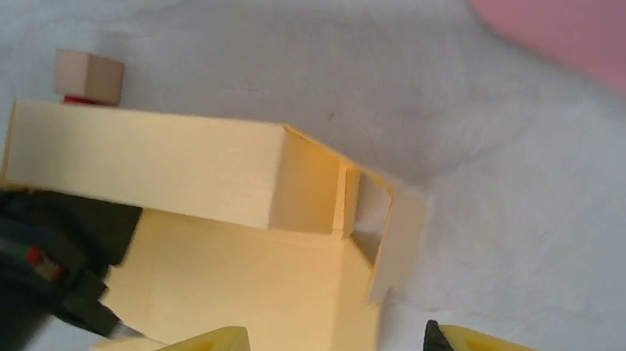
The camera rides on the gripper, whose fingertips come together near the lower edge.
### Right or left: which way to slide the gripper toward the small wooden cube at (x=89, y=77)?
I'd say left.

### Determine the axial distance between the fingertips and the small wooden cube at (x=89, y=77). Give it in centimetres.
About 20.8 cm.

